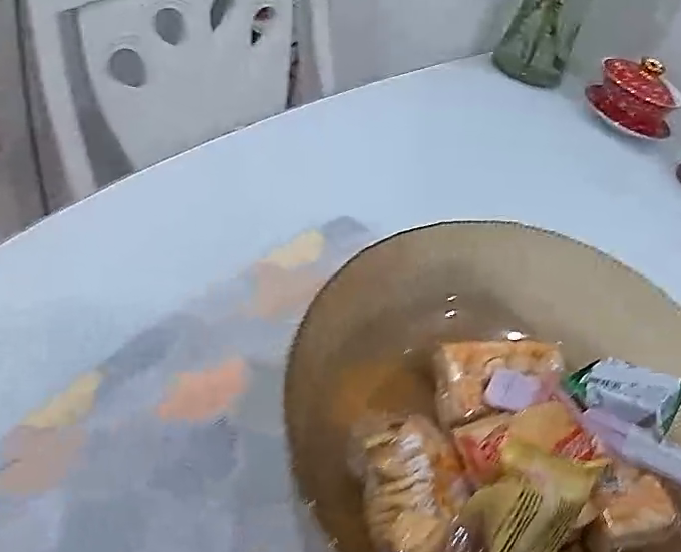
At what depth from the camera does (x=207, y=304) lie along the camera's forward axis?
40.3cm

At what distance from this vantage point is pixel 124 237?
443mm

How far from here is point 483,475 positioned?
25.8 cm

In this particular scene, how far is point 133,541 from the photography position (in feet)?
0.903

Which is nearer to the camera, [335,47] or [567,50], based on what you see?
[567,50]

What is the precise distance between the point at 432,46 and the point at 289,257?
43.2 cm

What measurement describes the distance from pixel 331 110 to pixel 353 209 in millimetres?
162

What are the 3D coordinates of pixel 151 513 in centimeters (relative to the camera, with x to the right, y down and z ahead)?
(-10.0, 11.6, 28.9)

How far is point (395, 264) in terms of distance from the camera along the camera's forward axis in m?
0.351

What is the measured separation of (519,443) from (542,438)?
2.2 centimetres

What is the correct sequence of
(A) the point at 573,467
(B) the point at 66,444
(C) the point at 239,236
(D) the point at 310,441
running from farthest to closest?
(C) the point at 239,236 → (B) the point at 66,444 → (D) the point at 310,441 → (A) the point at 573,467

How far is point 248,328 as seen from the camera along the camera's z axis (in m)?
0.388

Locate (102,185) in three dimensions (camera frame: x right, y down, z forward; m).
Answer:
(-0.246, -0.103, 0.603)

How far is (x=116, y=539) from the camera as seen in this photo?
274mm

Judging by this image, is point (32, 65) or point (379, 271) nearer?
point (379, 271)

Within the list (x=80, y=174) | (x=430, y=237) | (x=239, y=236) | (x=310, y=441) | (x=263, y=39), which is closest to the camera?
(x=310, y=441)

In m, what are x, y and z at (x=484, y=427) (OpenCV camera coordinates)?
(0.071, 0.074, 0.288)

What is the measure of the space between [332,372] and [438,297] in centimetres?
9.4

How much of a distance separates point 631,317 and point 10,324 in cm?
41.0

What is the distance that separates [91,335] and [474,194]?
13.32 inches

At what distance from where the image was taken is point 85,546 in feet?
0.883

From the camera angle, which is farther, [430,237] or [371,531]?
[430,237]

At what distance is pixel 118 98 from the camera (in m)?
0.585
